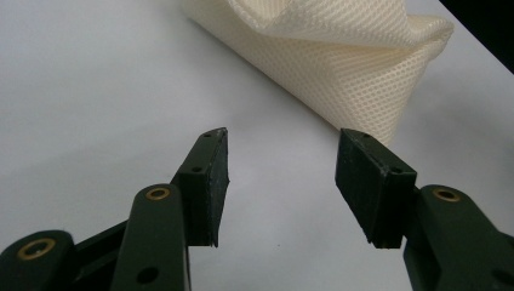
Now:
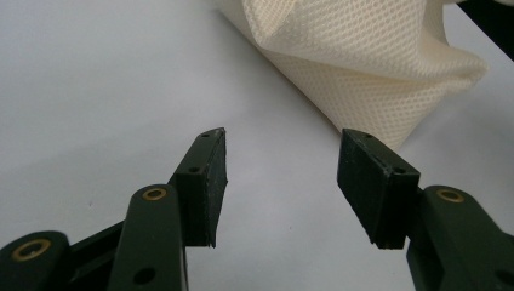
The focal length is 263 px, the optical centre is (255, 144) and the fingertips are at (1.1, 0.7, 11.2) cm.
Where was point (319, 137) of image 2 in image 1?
[311, 134]
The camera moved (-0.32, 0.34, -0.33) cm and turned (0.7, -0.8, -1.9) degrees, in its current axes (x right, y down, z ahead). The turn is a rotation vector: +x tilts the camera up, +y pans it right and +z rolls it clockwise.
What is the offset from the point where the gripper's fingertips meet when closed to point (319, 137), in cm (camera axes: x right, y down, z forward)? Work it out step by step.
In image 1: (311, 134)
Lens distortion: small
Without the rotation = (311, 134) rotated by (-0.7, 0.8, 1.9) degrees = (315, 139)
Shift in x = 315 - 319 = -4 px, too small to triangulate
Depth ≈ 21.1 cm
Right of the camera = (x - centre x) * depth / focal length = (319 - 255) * 21.1 / 263 = 5.1 cm
Down from the camera = (y - centre y) * depth / focal length = (137 - 144) * 21.1 / 263 = -0.6 cm
Offset = (right, down, depth) - fingertips = (5.1, -0.6, 21.1) - (1.1, 0.7, 11.2) = (4.0, -1.3, 9.9) cm
Between the fingers? no
